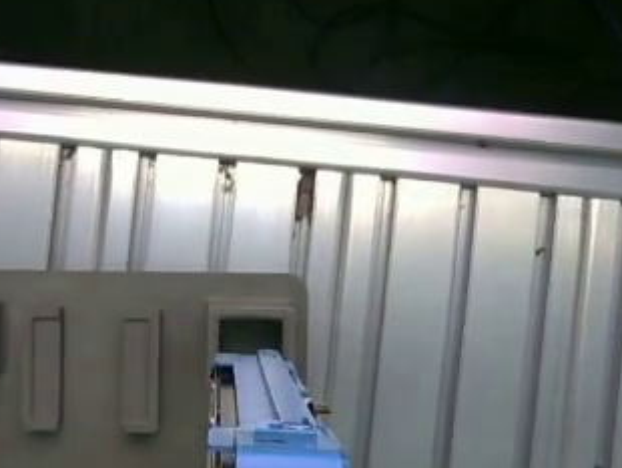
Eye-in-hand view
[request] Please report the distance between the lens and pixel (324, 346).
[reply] 39.7 centimetres
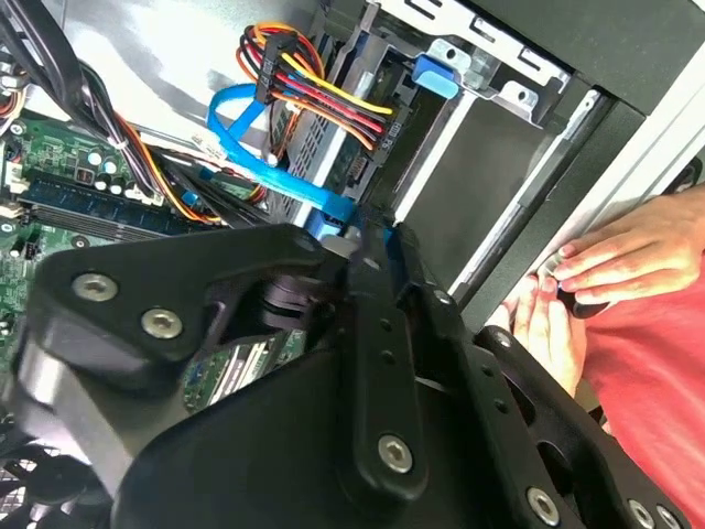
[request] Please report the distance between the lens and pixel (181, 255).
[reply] 8.9 centimetres
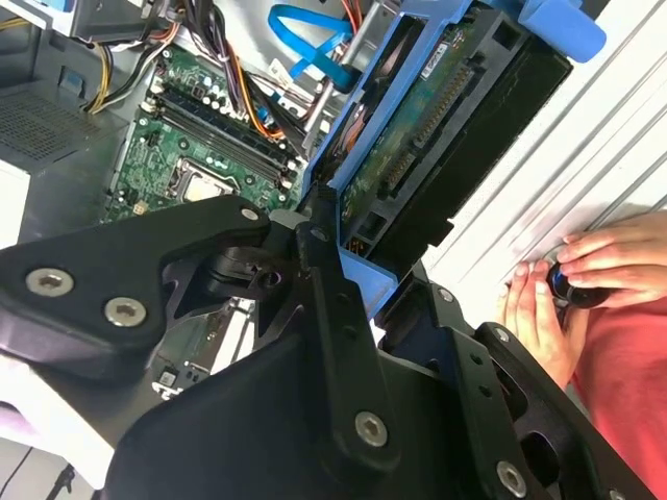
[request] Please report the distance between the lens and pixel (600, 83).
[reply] 39.1 centimetres
